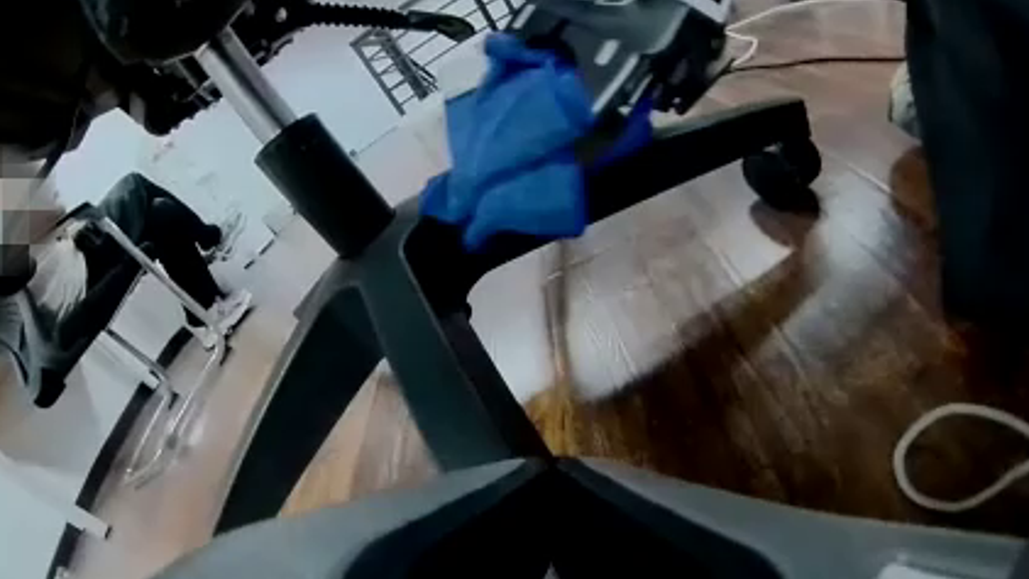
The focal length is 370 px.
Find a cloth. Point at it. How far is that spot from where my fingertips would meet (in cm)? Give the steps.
Where the fingertips would meet: at (574, 452), depth ≈ 11.0 cm
Cloth: at (514, 135), depth ≈ 15.8 cm
Ahead = object depth − fingertip depth = 15.8 − 11.0 = 4.8 cm
Right of the fingertips ≈ -2.3 cm
Down from the fingertips ≈ -11.9 cm
Total distance = √(ahead² + right² + down²) = √(4.8² + (-2.3)² + (-11.9)²) = 13.0 cm
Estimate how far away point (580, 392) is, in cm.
27.8
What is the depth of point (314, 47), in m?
2.849
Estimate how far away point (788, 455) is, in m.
0.176
